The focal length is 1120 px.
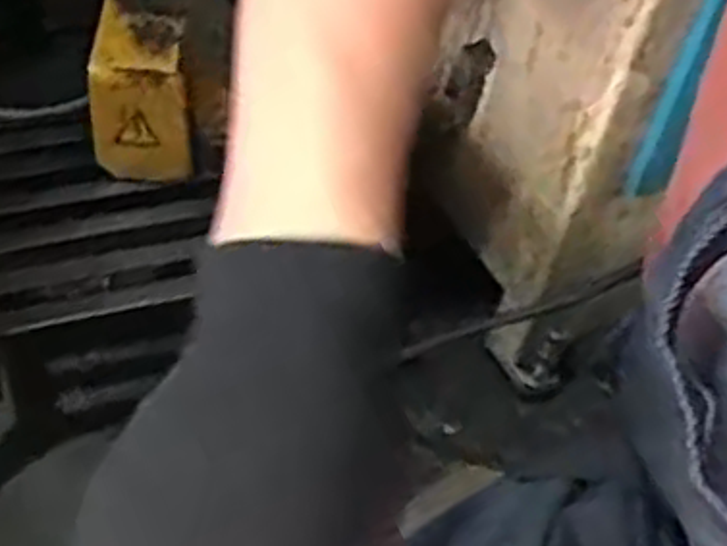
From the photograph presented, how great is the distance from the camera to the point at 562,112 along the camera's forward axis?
4.002 feet

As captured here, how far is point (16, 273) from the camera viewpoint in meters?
1.12

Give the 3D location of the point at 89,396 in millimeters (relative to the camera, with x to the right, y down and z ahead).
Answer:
(-313, 141, 1246)

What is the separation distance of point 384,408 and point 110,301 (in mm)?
871

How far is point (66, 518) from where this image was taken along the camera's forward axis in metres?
1.28

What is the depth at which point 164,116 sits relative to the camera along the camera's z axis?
3.880 ft

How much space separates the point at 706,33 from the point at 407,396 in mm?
894

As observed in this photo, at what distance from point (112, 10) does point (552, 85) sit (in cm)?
48.5

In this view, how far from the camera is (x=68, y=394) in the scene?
4.011 feet

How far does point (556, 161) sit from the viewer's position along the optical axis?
1.28 meters

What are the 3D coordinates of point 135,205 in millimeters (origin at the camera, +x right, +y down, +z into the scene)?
(-253, -74, 1208)

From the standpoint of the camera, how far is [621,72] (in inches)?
44.07

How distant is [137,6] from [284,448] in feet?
3.39

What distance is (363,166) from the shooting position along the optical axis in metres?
0.33

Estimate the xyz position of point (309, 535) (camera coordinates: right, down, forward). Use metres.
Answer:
(-0.015, 0.066, 0.287)

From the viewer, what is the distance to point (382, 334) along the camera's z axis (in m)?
0.30
